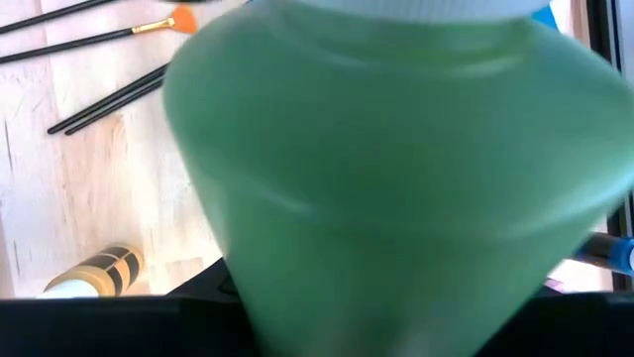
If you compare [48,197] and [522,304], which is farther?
[48,197]

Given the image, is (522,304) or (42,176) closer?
(522,304)

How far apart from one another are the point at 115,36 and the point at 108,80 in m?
0.035

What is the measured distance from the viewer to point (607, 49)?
355 mm

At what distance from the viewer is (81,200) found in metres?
0.247

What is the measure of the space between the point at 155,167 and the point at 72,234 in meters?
0.079

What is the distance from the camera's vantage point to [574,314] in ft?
0.130

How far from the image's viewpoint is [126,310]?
34mm

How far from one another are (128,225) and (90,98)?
0.103 meters

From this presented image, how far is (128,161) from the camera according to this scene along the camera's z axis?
255 mm

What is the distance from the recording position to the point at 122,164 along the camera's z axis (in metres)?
0.254

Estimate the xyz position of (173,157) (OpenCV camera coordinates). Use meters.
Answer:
(-0.115, -0.015, 0.263)

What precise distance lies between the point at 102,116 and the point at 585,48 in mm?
478

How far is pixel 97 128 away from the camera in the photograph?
0.818 feet

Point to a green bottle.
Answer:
(397, 170)

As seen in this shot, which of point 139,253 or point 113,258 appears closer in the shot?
point 113,258

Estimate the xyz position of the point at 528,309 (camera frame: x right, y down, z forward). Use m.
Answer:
(0.032, 0.020, 0.047)

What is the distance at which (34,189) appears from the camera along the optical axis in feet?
0.786
